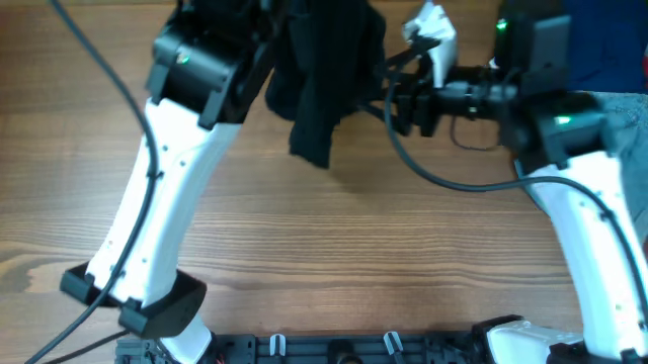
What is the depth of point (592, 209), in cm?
40.8
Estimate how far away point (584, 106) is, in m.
0.431
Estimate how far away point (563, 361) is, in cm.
44.6
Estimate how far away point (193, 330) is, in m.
0.612
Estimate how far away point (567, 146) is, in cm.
42.1
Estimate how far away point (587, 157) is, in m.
0.420
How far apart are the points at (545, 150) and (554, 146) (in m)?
0.010
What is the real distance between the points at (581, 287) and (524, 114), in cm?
16.9
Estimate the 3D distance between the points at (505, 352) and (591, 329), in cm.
24.0
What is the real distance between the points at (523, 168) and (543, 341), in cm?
22.4
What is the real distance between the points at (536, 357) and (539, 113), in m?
0.301
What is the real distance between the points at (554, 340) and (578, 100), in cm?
27.5
